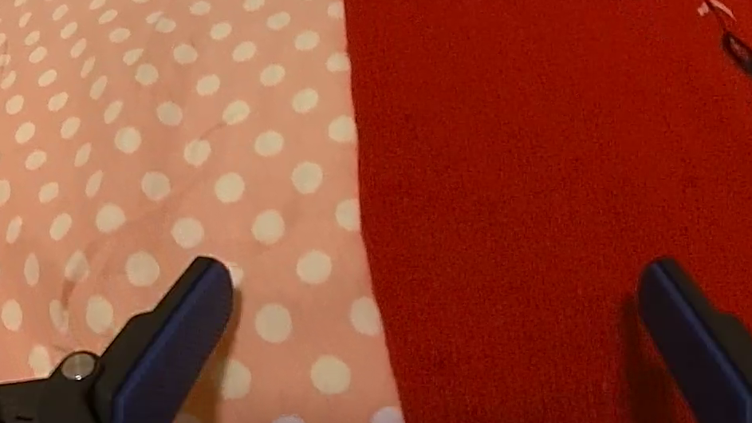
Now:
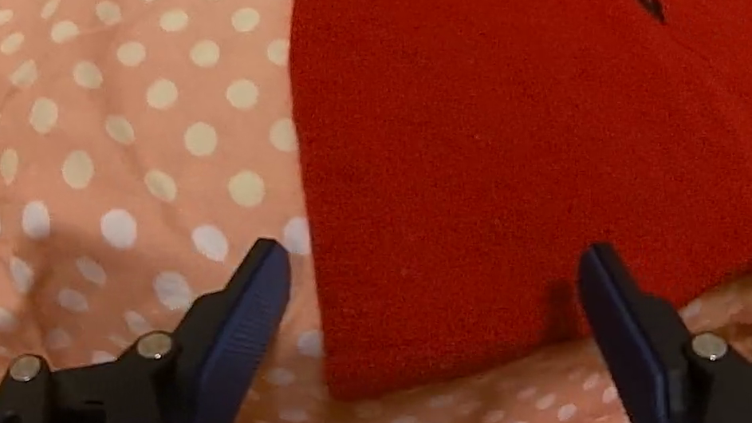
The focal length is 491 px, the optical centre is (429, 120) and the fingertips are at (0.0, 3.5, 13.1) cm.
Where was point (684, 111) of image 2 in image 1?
out of view
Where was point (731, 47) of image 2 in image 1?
out of view
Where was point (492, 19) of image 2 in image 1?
[583, 134]
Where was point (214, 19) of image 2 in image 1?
[272, 176]
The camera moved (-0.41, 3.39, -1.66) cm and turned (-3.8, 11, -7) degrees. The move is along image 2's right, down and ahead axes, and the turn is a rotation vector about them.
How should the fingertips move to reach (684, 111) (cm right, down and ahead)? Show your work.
Match in image 1: out of view, so can't triangulate
Depth ≈ 17.7 cm
Right of the camera ≈ 10.2 cm
Down from the camera ≈ -0.4 cm
Offset = (right, down, depth) - fingertips = (10.2, -0.4, 17.7) - (0.0, 3.5, 13.1) = (10.2, -3.9, 4.6) cm
Would closing now pinch that exact spot? no
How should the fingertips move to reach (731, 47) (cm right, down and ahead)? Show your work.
Match in image 1: out of view, so can't triangulate
Depth ≈ 22.5 cm
Right of the camera ≈ 16.2 cm
Down from the camera ≈ -3.9 cm
Offset = (right, down, depth) - fingertips = (16.2, -3.9, 22.5) - (0.0, 3.5, 13.1) = (16.2, -7.4, 9.4) cm
Would closing now pinch that exact spot? no
